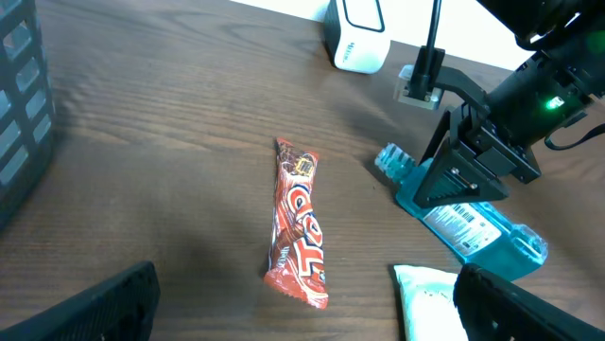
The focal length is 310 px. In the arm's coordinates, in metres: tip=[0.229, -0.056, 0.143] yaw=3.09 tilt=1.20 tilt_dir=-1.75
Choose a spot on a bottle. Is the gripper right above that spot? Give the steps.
Bottle: pixel (473, 227)
Where the gripper would land: below the picture
Offset right in the picture: about 0.214 m
Offset up in the picture: about 0.121 m
Picture right, in the arm's axes = (cos(yaw), sin(yaw)) = (cos(3.09), sin(3.09)) = (-0.999, 0.052)
Picture up, in the arm's axes = (-sin(yaw), cos(yaw)) = (-0.052, -0.999)
Move = offset right * picture right + offset up * picture up = 0.214 * (-0.999, 0.052) + 0.121 * (-0.052, -0.999) = (-0.220, -0.110) m
Goal = tip + move = (0.229, -0.056) + (-0.220, -0.110) = (0.009, -0.166) m
Distance to move = sqrt((-0.220)^2 + (-0.110)^2) = 0.246 m
Lined up (within 0.02 m)? 0.246 >= 0.02, so no
